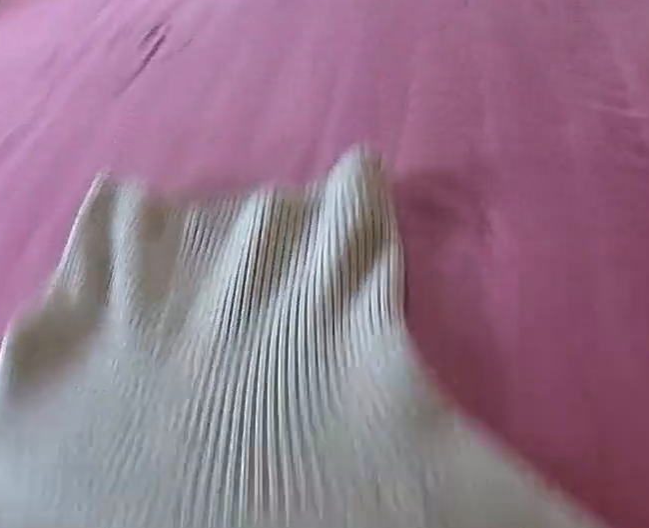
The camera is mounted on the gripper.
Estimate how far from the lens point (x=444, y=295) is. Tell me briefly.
0.319 meters or so.
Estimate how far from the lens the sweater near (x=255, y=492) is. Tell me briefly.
Around 0.254 meters.
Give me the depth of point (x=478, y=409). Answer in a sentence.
It's 0.270 meters away.
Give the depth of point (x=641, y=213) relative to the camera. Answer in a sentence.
I'd estimate 0.332 meters.
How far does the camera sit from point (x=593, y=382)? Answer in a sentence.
Its depth is about 0.268 meters.
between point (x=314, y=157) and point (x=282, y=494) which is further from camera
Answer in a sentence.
The more distant is point (x=314, y=157).
